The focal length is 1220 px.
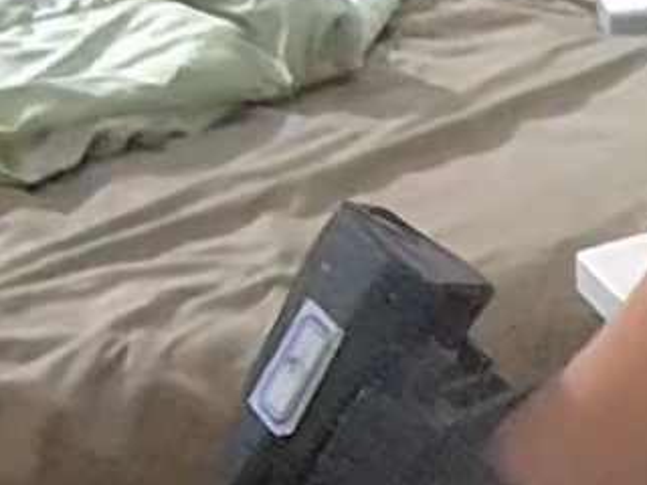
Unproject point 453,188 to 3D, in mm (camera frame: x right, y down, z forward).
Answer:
(99, -41, 927)

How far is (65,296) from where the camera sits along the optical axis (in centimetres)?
87.6

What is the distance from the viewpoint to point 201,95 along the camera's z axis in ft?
3.591

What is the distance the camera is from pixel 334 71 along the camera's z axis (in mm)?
1112

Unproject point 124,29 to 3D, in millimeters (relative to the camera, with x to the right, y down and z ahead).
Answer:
(-184, -198, 1150)

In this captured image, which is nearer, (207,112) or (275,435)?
(275,435)

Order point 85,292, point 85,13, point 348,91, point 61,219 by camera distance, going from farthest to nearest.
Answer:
1. point 85,13
2. point 348,91
3. point 61,219
4. point 85,292

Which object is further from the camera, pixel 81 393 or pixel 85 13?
pixel 85 13

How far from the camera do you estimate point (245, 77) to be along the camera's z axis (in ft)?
3.642

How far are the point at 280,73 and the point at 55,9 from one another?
22.7 cm

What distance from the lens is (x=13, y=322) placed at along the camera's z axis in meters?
0.843

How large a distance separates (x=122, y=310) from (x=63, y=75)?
378 millimetres

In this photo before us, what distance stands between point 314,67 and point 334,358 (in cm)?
89.4

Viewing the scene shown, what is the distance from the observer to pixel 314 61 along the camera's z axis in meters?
1.098

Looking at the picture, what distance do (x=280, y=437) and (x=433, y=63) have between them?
95.6 centimetres

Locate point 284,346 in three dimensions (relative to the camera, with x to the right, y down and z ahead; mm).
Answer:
(-7, 20, 234)

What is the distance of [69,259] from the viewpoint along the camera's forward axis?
909 millimetres

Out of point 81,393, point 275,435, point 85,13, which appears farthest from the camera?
point 85,13

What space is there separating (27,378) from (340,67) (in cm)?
46.4

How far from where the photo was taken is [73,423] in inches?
30.20

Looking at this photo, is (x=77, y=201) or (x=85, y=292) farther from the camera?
(x=77, y=201)

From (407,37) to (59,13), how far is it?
1.103 feet

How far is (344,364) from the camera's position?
0.224 metres
